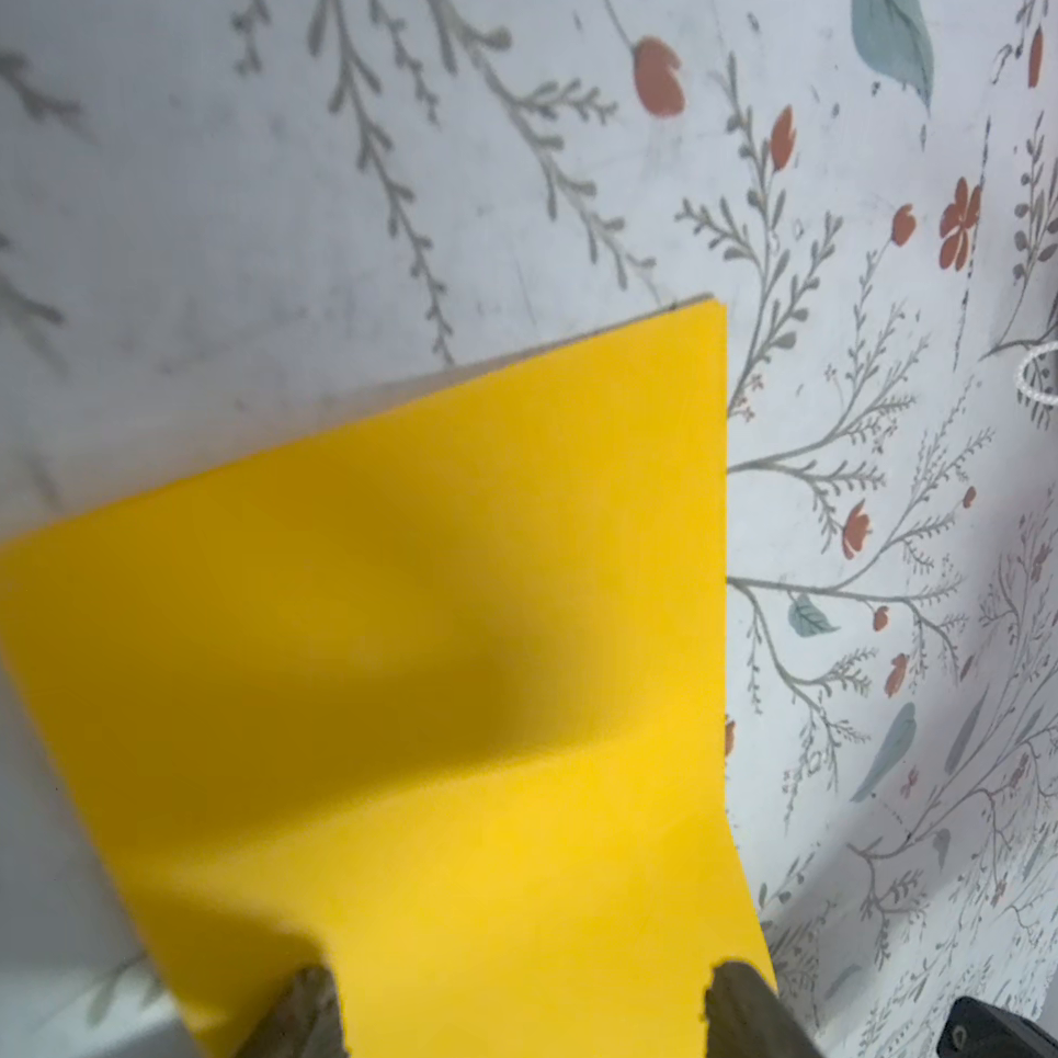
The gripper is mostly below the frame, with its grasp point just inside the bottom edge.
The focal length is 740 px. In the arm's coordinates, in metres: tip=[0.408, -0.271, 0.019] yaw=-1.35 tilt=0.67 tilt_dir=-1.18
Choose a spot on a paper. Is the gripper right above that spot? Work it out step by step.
Paper: pixel (430, 639)
Going straight down, the gripper lands at: (450, 926)
Gap right in the picture ≈ -0.002 m
Gap up in the picture ≈ 0.042 m
Picture right, in the arm's axes = (cos(yaw), sin(yaw)) = (cos(-1.35), sin(-1.35)) = (0.219, -0.976)
Picture up, in the arm's axes = (-sin(yaw), cos(yaw)) = (0.976, 0.219)
Move = gap right × picture right + gap up × picture up = -0.002 × (0.219, -0.976) + 0.042 × (0.976, 0.219) = (0.041, 0.011) m
Target = tip + move = (0.408, -0.271) + (0.041, 0.011) = (0.449, -0.260) m
Length of the move = √(0.041² + 0.011²) = 0.042 m
Lined up (within 0.02 m)? 0.042 ≥ 0.02, so no
